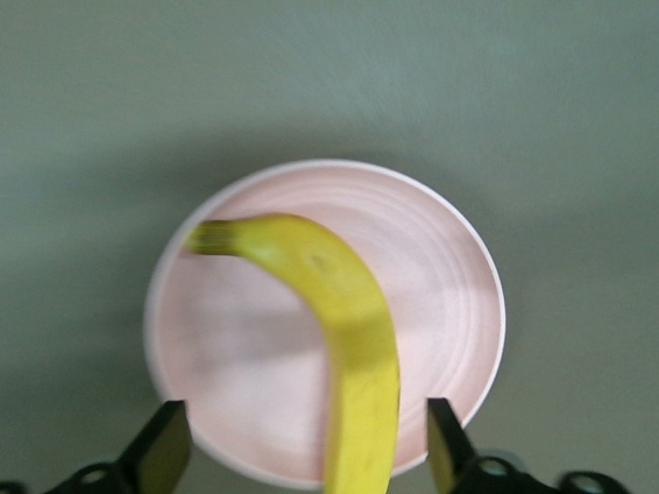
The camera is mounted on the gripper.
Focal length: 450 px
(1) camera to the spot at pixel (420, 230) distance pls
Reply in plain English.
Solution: Around 25.1 centimeters.
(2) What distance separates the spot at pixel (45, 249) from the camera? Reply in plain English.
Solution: It's roughly 26.3 centimeters from the lens.
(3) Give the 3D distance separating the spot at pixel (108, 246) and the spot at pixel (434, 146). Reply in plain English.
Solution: It comes to 19.7 centimeters.
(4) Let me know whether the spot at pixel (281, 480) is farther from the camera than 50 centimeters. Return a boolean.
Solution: False
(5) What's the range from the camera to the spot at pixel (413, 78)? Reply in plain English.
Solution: Maybe 24.5 centimeters.
